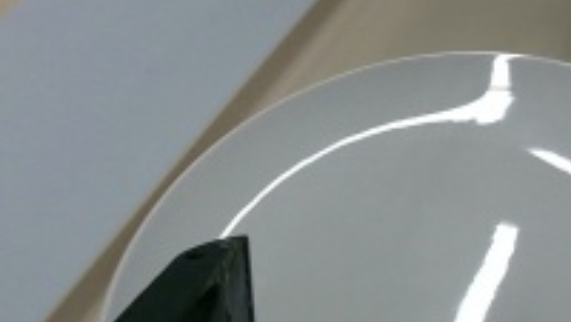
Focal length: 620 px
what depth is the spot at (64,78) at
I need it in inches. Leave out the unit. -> 14.4
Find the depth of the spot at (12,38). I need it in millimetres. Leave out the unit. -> 418
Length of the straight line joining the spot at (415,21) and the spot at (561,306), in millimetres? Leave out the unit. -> 173
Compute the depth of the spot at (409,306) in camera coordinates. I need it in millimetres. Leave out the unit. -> 193
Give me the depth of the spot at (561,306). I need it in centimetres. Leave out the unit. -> 17.5
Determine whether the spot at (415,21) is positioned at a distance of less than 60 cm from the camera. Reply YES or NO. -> YES
